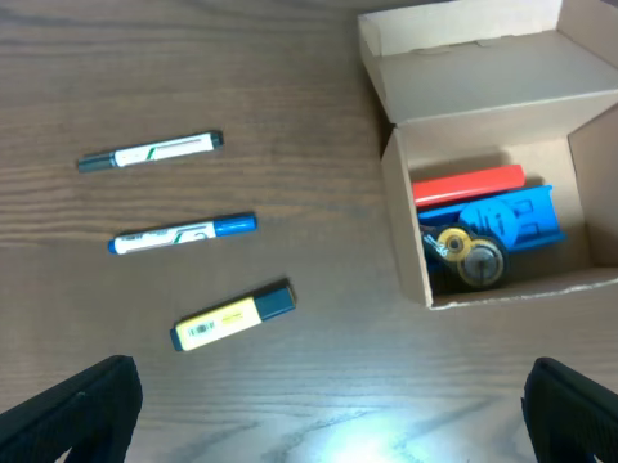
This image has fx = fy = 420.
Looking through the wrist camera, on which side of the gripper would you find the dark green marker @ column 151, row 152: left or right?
Left

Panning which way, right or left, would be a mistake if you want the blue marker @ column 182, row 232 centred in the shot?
Right

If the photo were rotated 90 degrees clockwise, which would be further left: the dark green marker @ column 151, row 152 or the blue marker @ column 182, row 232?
The blue marker

